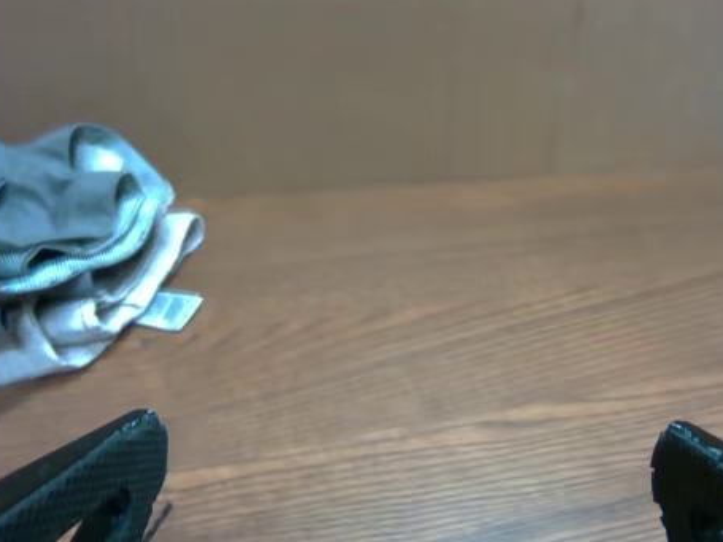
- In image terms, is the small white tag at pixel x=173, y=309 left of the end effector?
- Yes
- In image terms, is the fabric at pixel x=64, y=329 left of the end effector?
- Yes
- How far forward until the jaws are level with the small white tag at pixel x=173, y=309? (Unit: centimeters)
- About 26.9 centimeters along the axis.
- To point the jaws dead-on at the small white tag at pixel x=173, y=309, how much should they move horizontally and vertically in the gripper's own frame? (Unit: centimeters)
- It's 18.6 centimeters to the left and 14.0 centimeters down in the gripper's frame.
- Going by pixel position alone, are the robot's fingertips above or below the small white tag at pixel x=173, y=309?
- The robot's fingertips appear below the small white tag at pixel x=173, y=309 in the frame.
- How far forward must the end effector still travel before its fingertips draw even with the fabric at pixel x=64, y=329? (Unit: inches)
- 8.1 inches or so.
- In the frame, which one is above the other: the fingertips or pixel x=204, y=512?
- In the frame, the fingertips are above pixel x=204, y=512.
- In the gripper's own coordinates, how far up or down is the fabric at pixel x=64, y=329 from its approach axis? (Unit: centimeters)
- In the gripper's own frame, the vertical correction needed to align with the fabric at pixel x=64, y=329 is 11.6 centimeters down.
